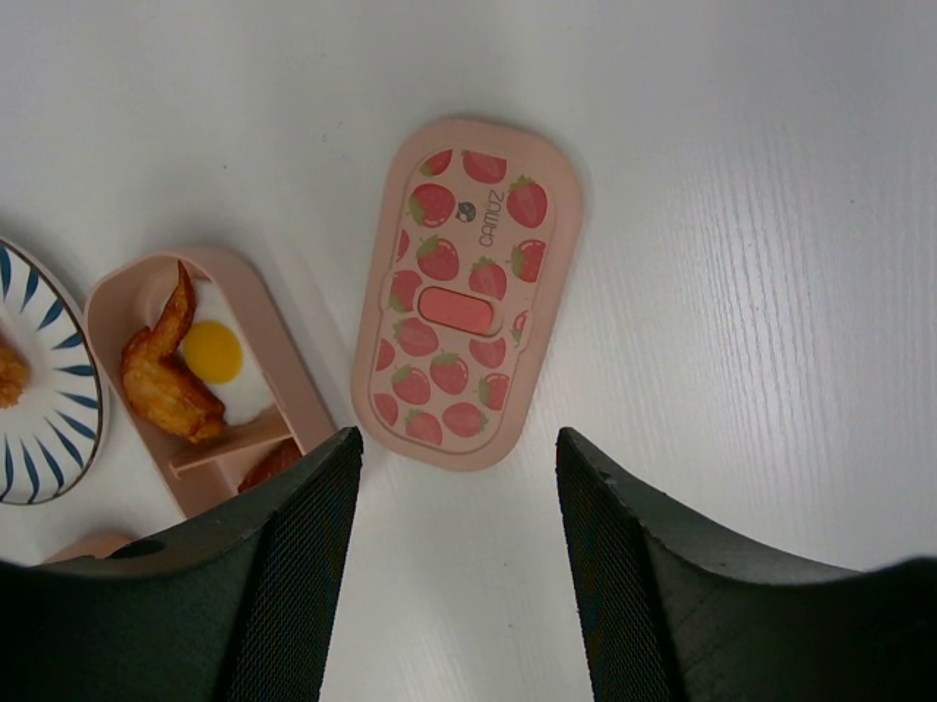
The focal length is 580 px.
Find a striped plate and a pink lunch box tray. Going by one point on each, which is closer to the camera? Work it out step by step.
Striped plate: at (50, 435), depth ≈ 40.2 cm
Pink lunch box tray: at (479, 225), depth ≈ 29.1 cm
Compare the depths: 29.1 < 40.2
Closer to the camera: pink lunch box tray
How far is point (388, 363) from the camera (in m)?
0.32
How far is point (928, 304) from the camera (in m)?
0.26
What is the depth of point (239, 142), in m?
0.32
